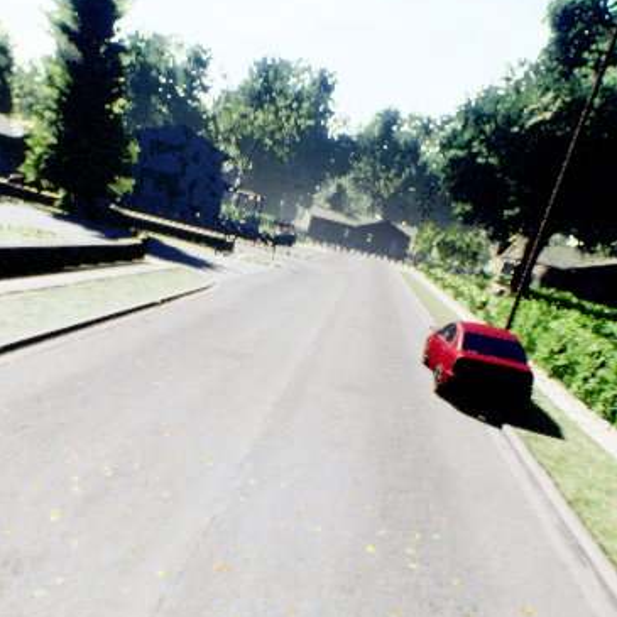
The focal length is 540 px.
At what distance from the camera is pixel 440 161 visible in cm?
4414

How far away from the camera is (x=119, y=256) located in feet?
64.4

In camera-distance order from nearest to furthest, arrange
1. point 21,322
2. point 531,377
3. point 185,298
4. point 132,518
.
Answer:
1. point 132,518
2. point 21,322
3. point 531,377
4. point 185,298

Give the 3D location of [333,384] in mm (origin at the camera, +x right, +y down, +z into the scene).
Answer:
(503, 1642, 11292)

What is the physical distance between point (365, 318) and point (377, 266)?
46.1 meters

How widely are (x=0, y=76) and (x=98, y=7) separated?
54.9 metres

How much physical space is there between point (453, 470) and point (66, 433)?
5.65 metres

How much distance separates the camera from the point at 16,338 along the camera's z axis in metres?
8.76

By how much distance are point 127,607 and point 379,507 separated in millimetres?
3481

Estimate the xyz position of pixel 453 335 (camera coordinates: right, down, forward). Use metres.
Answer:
(3.40, 0.72, 13.18)

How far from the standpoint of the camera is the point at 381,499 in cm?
664

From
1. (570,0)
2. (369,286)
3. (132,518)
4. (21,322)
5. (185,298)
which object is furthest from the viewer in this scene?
(570,0)

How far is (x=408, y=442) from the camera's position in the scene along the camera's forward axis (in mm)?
8999

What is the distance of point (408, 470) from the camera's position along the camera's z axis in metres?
7.79

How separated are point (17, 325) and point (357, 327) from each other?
39.6ft

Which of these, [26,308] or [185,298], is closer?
[26,308]

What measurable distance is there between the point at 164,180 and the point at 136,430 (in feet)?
174

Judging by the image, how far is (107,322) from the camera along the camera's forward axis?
11.7m

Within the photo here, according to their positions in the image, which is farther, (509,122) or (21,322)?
(509,122)

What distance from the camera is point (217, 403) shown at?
8.49 m

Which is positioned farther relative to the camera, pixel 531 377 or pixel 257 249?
pixel 257 249

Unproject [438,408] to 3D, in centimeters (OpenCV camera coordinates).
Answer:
(274, 218, 1158)

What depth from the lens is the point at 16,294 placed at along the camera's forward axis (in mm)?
11570
